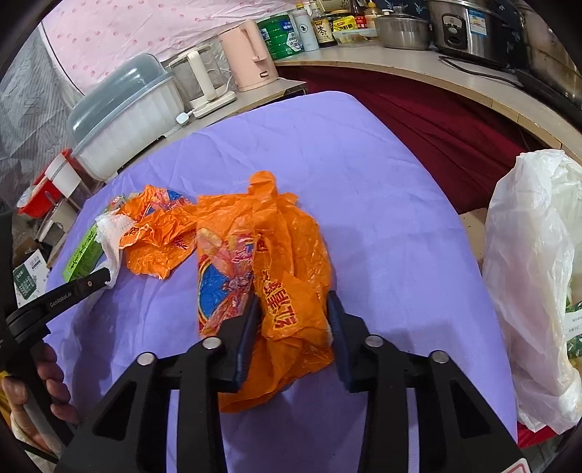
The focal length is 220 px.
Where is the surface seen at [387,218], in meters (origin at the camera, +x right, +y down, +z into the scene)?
(0.066, -0.018, 0.147)

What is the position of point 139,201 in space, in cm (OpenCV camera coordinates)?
(-18.3, -5.1, 22.0)

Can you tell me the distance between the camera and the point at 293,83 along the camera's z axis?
51.1 centimetres

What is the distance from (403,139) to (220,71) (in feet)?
2.124

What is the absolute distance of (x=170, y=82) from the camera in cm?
45.0

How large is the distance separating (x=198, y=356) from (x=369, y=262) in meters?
0.106

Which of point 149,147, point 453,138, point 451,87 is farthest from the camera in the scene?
point 149,147

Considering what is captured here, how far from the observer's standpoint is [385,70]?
0.295 meters

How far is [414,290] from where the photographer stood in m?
0.114

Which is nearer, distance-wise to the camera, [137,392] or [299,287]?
[137,392]

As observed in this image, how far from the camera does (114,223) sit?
0.582ft

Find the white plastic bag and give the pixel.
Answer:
(531, 269)

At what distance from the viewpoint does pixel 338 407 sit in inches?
3.50

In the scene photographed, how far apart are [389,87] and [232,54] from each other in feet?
1.613

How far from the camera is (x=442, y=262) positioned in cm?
11.8

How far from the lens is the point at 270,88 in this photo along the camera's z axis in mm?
539

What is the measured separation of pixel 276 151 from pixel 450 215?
0.184 metres

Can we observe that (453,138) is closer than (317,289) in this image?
No
